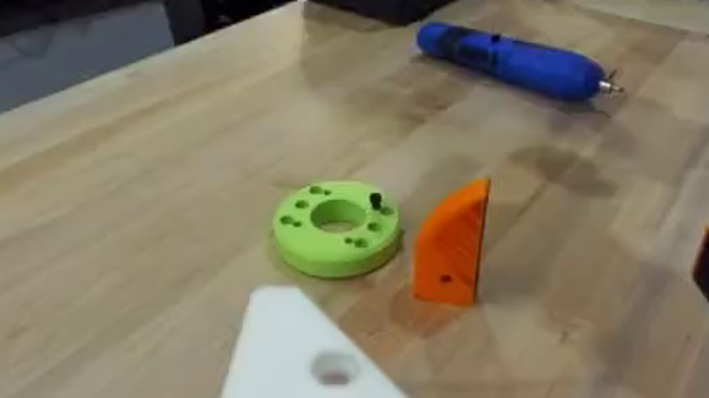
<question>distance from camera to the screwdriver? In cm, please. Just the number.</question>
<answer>62.5</answer>
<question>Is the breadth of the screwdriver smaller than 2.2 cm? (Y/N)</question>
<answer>N</answer>
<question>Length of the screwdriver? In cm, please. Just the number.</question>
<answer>21.6</answer>
